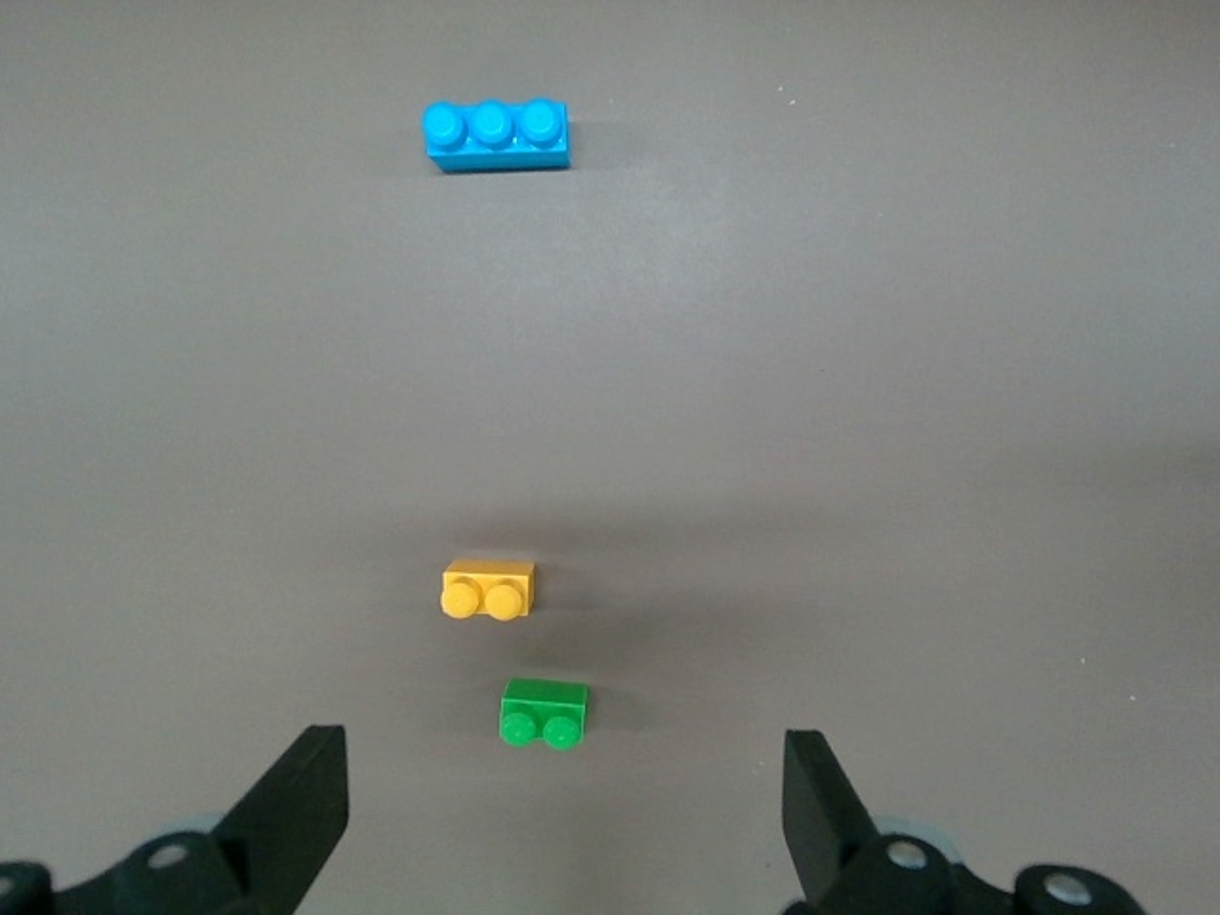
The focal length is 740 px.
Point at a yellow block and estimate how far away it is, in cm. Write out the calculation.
Pixel: (477, 586)
Edges: (443, 588), (533, 591)
Span in the image = √((533 − 443)² + (591 − 588)²) = 90 px
Physical span ≈ 6.3 cm
Distance from the camera = focal length × physical span ÷ span in the image = 740 × 6.3 ÷ 90 = 51.8 cm
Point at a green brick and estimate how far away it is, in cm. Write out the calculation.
Pixel: (544, 710)
Edges: (502, 710), (584, 718)
Span in the image = √((584 − 502)² + (718 − 710)²) = 82 px
Physical span ≈ 6.0 cm
Distance from the camera = focal length × physical span ÷ span in the image = 740 × 6.0 ÷ 82 = 54.1 cm
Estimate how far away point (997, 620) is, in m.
0.580
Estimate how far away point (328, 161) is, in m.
0.530
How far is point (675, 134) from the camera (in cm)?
52.6
